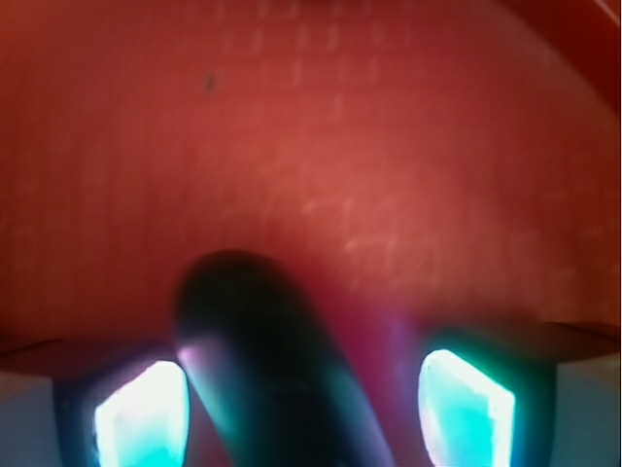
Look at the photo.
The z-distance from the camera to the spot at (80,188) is 3.1 in.
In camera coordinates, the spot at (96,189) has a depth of 3.1 in.
